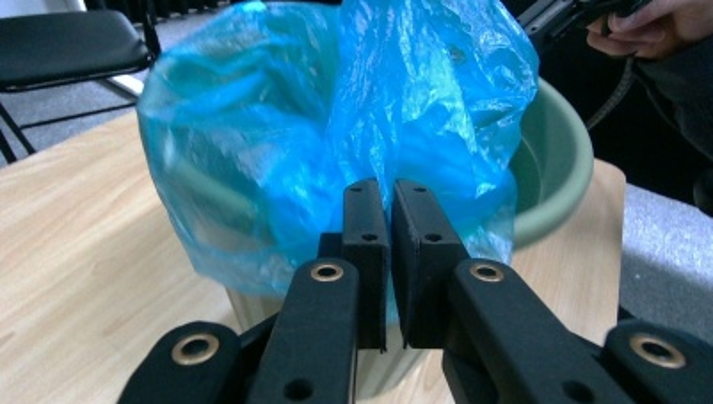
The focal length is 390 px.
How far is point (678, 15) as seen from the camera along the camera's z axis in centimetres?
27.4

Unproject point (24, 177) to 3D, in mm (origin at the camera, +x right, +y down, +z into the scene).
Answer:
(-349, -26, 392)

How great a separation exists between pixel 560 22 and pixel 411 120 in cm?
20.2

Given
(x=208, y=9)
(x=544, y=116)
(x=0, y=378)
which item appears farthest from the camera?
(x=208, y=9)

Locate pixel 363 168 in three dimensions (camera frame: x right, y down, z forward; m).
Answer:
(0.003, -0.012, 0.141)

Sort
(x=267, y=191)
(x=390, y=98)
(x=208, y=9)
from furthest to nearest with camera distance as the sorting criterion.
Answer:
(x=208, y=9), (x=390, y=98), (x=267, y=191)

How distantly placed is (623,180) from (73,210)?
2.137ft

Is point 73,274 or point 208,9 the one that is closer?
point 73,274

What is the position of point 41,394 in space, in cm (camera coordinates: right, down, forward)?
(-21.0, 12.8, 25.1)

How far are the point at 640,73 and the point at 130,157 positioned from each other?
52.1cm

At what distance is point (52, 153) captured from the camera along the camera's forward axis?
42.3 centimetres

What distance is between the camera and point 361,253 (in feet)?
0.261

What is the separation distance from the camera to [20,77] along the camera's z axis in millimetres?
862

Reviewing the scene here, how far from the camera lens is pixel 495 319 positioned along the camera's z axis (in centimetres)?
6.0

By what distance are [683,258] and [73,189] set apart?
1.661 metres

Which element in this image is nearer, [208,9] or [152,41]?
[152,41]

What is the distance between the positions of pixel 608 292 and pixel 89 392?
1.454ft

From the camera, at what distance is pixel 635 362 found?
0.054 metres

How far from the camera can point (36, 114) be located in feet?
4.662

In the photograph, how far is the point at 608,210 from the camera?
1.540ft

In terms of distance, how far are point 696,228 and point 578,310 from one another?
147.2 centimetres

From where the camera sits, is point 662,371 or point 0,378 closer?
point 662,371

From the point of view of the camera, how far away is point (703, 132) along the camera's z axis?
33.7 cm
